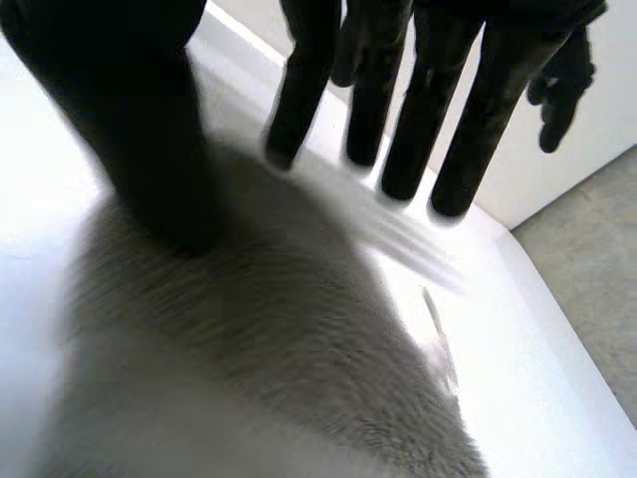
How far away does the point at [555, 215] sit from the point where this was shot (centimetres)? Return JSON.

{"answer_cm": 73.7}

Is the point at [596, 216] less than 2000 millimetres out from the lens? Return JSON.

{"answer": true}

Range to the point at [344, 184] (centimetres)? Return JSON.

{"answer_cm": 37.8}

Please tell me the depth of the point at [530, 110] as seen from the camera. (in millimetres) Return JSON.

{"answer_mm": 609}

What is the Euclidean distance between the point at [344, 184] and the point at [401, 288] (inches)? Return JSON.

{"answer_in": 4.6}

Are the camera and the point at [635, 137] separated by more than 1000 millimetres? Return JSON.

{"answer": false}

